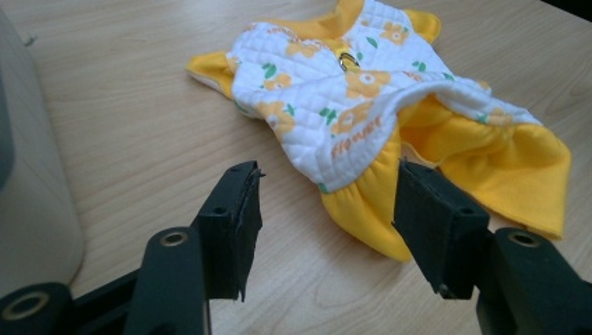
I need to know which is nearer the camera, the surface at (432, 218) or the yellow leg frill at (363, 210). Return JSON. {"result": "surface at (432, 218)"}
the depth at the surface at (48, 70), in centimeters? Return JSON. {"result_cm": 25.8}
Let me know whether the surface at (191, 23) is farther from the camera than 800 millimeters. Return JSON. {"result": false}
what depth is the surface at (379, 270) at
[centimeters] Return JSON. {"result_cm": 17.2}
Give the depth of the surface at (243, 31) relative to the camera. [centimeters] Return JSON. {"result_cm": 27.1}
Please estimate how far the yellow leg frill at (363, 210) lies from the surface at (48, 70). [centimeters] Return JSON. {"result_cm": 28.9}
